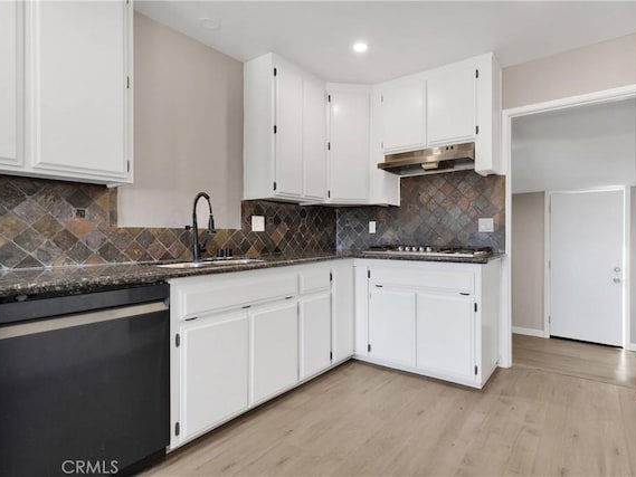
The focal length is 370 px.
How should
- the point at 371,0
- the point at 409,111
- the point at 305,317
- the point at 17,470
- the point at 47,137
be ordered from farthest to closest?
1. the point at 409,111
2. the point at 305,317
3. the point at 371,0
4. the point at 47,137
5. the point at 17,470

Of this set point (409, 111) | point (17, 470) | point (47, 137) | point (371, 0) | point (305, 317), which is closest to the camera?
point (17, 470)

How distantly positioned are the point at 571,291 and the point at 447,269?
101 inches

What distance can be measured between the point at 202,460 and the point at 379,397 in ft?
3.78

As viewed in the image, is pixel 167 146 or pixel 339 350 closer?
pixel 167 146

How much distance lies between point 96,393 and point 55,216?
3.17ft

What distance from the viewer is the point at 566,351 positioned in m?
3.57

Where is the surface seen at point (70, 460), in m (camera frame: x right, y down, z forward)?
(-0.92, 0.83, 1.41)

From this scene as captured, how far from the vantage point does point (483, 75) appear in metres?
2.73

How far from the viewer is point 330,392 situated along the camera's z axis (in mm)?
2481

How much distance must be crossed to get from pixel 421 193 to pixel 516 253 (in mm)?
1935

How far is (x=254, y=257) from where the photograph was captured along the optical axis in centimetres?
286

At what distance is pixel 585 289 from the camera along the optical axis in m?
4.03

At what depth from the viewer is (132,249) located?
7.19ft

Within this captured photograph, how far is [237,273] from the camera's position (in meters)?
2.02

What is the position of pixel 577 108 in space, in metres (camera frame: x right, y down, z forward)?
(2.05, -1.02, 2.83)

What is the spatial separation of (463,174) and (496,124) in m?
0.47

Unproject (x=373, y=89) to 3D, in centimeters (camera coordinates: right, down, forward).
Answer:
(51, -135, 332)

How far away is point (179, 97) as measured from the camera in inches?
97.4

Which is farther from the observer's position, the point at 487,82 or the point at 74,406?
the point at 487,82

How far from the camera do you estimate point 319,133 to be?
10.4 ft

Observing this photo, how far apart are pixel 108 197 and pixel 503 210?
2.81 m
